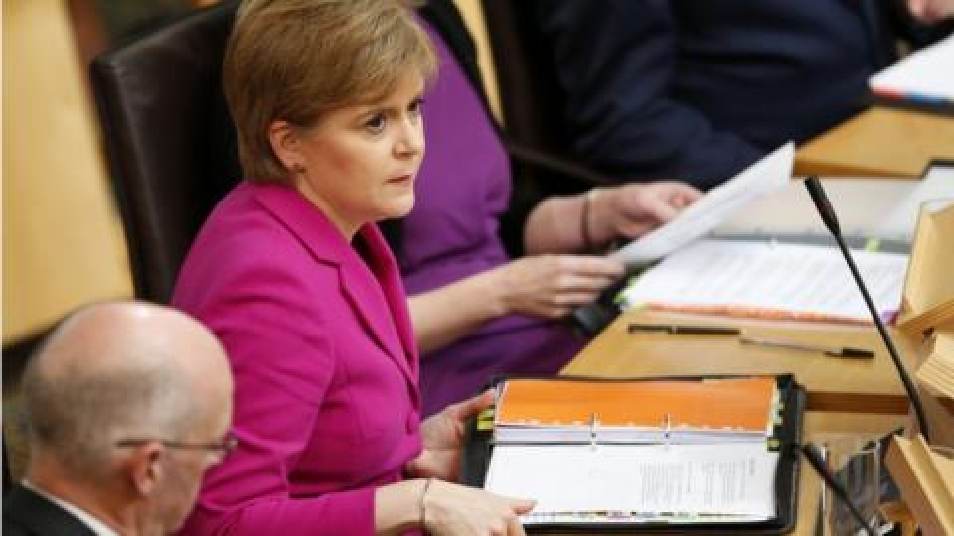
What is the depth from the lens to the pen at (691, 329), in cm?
563.2
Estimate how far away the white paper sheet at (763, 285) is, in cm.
573.3
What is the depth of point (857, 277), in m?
5.241
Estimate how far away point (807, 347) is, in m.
5.553
